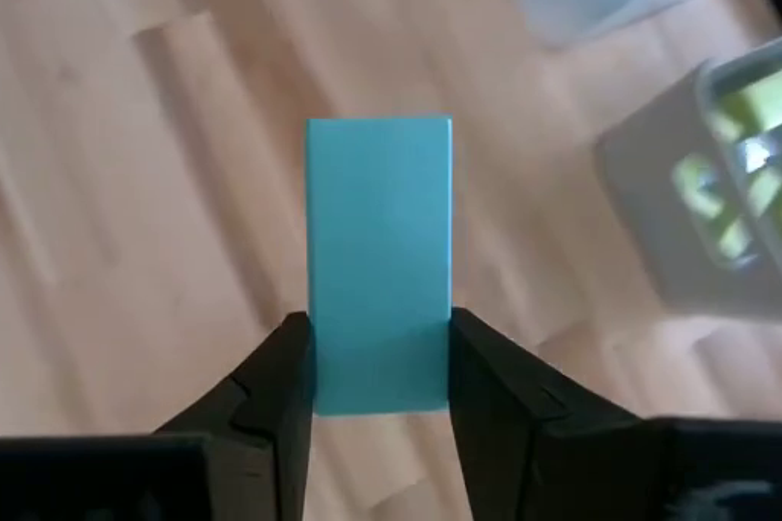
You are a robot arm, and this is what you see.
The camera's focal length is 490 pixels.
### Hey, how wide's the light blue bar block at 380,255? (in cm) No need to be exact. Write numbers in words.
three centimetres

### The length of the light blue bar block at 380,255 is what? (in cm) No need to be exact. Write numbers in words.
six centimetres

